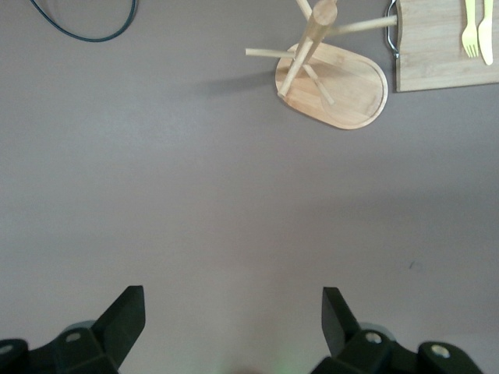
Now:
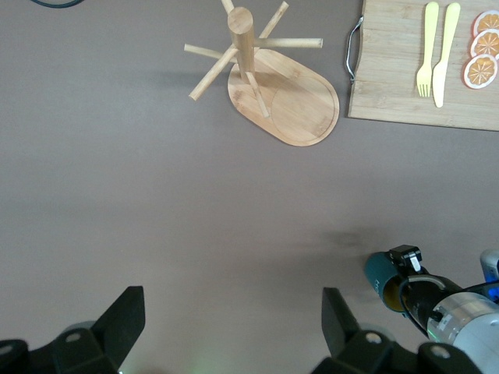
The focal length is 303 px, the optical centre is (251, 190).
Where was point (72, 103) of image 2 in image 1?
[129, 127]
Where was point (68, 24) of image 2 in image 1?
[115, 54]
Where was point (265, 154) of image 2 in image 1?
[321, 143]
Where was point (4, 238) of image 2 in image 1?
[84, 266]
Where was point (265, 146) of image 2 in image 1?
[319, 135]
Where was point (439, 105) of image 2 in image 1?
[489, 62]
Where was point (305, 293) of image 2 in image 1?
[380, 272]
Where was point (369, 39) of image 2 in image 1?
[408, 11]
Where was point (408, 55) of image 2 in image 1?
[450, 19]
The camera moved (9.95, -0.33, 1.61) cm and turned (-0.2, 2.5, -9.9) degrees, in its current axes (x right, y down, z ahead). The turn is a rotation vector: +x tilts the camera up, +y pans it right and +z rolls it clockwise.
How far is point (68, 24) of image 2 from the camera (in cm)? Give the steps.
In image 1: (115, 54)
Lens distortion: small
With the camera's turn undone = (115, 54) rotated by (0.2, -2.5, 9.9) degrees = (125, 27)
Disparity in x = 125 - 68 = 57 px
Pixels from centre = 125 - 251 = -126 px
Depth = (focal length · move right - pixels from centre · move ahead) / disparity = (303 · 9.95 - (-126) · 1.61) / 57 = (3014.85 - (-202.86)) / 57 = 3217.71 / 57 = 56.5 cm
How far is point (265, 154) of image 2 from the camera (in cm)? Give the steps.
In image 1: (321, 143)
Lens distortion: small
With the camera's turn undone = (321, 143) rotated by (0.2, -2.5, 9.9) degrees = (314, 154)
Disparity in x = 314 - 265 = 49 px
Pixels from centre = 314 - 251 = 63 px
Depth = (focal length · move right - pixels from centre · move ahead) / disparity = (303 · 9.95 - 63 · 1.61) / 49 = (3014.85 - 101.43) / 49 = 2913.42 / 49 = 59.5 cm
